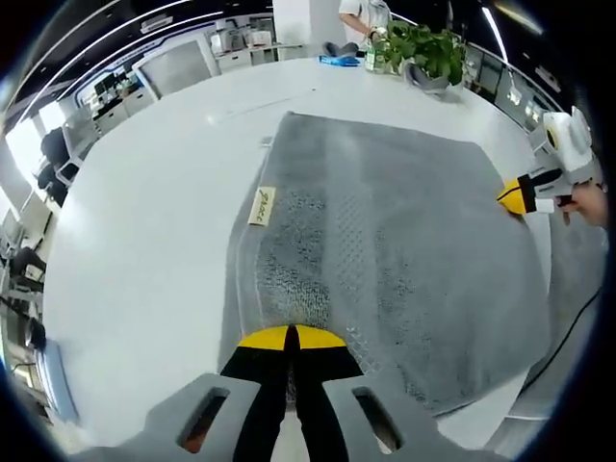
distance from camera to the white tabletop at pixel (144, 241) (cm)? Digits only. 17.0
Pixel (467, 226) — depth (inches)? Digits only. 5.7
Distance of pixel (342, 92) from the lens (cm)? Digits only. 37.4
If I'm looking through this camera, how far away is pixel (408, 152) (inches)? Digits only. 8.1
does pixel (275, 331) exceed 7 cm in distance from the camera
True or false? true
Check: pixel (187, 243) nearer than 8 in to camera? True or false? true
